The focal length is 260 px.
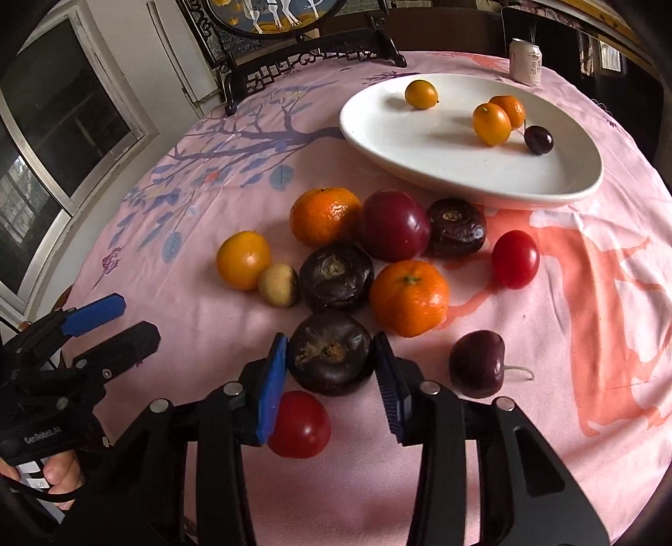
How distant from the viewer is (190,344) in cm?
15.5

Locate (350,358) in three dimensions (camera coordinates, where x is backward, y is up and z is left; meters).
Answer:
(-0.108, -0.037, -0.008)

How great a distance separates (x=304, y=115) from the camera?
304mm

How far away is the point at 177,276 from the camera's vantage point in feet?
0.645

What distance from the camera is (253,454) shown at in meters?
0.106

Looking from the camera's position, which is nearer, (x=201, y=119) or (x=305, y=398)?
(x=305, y=398)

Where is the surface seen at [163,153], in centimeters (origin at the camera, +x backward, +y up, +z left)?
(-101.5, 62.5, 87.1)

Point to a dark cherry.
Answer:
(538, 139)

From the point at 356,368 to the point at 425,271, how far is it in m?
0.053

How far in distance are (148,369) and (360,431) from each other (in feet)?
0.521

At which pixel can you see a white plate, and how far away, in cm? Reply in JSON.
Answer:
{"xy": [420, 142], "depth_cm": 20.1}

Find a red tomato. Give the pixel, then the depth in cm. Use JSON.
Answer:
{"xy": [299, 424], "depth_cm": 9.1}

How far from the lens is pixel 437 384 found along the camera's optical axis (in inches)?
3.03

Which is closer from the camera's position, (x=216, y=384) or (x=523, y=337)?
(x=523, y=337)

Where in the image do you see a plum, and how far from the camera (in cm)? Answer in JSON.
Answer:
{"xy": [393, 225], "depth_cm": 12.0}

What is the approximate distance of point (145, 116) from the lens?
0.871m

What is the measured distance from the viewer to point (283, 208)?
0.667 ft

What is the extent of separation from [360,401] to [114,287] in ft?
0.959

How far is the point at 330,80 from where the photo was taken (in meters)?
0.387

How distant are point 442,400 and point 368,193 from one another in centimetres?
15.5

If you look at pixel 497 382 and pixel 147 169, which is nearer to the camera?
pixel 497 382

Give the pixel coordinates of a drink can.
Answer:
(525, 61)
